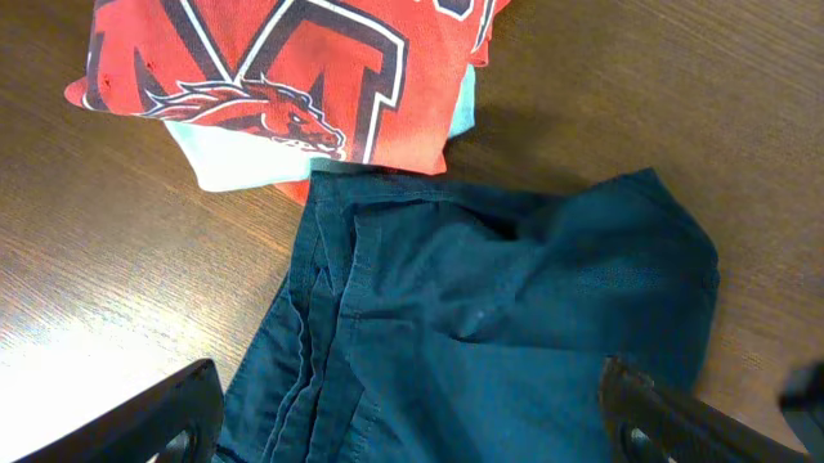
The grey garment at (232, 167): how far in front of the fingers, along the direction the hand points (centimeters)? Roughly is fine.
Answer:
16 cm
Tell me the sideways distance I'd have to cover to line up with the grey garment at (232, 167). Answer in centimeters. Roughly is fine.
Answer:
left by 10 cm
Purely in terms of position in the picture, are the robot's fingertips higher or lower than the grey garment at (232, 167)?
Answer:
lower
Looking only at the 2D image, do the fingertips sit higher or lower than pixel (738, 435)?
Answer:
higher
